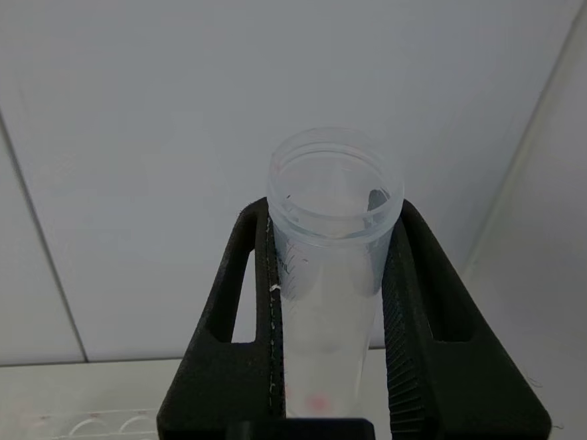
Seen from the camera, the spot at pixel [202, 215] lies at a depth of thirty-six centimetres.
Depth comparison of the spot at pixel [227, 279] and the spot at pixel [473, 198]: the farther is the spot at pixel [473, 198].
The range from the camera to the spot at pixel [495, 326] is forty-three centimetres.
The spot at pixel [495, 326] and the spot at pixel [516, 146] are eighteen centimetres apart.
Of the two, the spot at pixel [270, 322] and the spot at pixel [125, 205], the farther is the spot at pixel [125, 205].
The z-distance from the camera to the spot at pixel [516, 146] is thirty-seven centimetres.
